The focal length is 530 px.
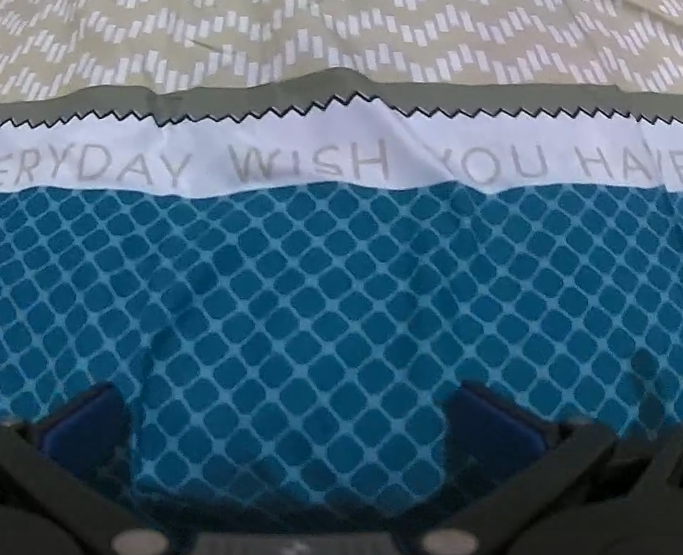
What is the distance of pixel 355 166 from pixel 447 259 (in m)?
0.055

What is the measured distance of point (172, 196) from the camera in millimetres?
207

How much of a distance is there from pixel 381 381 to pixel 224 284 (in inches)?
2.57

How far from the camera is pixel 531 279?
0.183 metres

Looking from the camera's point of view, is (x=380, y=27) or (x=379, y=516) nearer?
(x=379, y=516)

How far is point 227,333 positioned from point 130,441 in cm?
5.0

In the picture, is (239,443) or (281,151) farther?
(281,151)

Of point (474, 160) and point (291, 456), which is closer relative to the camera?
point (291, 456)

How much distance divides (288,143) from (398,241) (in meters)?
0.065

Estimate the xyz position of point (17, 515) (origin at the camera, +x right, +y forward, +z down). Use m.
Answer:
(-0.044, 0.056, 0.033)

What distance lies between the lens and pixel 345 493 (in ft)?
0.496

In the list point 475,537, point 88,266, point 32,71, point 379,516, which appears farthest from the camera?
point 32,71

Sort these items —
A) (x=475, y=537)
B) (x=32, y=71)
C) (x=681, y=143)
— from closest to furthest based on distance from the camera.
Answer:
(x=475, y=537) < (x=681, y=143) < (x=32, y=71)

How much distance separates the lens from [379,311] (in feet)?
0.585

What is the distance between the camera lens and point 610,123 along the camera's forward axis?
21.5 cm

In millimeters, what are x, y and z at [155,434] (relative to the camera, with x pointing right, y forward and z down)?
(-60, 160, 52)

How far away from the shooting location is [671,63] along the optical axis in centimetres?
23.4

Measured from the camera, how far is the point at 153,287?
181mm

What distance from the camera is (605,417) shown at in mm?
155

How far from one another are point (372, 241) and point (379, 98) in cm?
6.9

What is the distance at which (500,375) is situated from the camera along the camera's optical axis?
164 mm

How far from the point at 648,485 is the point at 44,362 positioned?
0.183m

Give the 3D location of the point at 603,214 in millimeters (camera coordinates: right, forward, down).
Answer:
(107, 192, -25)
